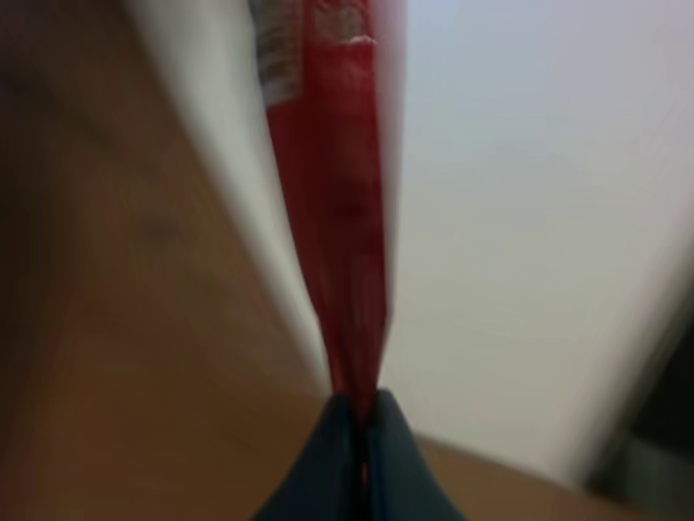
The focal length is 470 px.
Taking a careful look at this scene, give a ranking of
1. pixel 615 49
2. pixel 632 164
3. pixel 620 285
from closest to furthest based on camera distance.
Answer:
pixel 615 49, pixel 632 164, pixel 620 285

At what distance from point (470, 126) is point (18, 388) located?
30.9 centimetres

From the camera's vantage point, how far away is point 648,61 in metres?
0.211

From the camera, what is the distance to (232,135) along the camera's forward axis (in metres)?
0.366

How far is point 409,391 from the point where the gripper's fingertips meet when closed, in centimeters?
55.5

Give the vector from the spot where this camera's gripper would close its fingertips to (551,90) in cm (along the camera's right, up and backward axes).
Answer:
(10.4, 12.3, -14.4)

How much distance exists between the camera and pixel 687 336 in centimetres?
34.2

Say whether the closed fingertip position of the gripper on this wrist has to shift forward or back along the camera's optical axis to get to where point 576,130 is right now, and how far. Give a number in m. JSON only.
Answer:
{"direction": "forward", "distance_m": 0.156}

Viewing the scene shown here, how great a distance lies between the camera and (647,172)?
25.3cm

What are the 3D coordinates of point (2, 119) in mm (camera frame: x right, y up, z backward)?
(-182, 74, -249)

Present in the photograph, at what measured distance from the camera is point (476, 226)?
336 mm

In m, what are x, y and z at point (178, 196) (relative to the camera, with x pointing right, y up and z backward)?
(-0.131, 0.050, -0.369)

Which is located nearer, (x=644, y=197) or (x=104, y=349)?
(x=644, y=197)

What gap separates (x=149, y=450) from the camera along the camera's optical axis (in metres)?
0.385

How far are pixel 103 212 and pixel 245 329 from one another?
0.203m

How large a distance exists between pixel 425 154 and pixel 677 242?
6.44 inches

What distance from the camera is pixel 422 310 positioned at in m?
0.454

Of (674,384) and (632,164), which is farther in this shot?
(674,384)

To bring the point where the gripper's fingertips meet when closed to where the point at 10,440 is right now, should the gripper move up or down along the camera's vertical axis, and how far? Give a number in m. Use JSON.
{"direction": "down", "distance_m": 0.073}

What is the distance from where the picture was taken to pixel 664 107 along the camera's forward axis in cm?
22.4

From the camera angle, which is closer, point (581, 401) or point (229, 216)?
point (229, 216)

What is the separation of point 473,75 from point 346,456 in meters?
0.232

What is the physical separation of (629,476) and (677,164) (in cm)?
48.4

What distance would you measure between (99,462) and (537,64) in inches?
15.07

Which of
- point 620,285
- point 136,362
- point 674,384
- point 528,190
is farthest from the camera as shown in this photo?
point 674,384

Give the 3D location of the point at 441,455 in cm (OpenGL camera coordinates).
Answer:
(14.8, -30.4, -72.8)

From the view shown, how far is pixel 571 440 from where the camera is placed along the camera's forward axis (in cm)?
54.8
